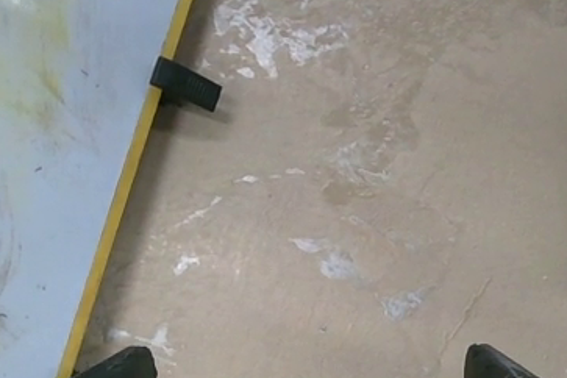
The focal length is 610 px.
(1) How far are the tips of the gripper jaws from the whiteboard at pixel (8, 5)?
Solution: 19.4 cm
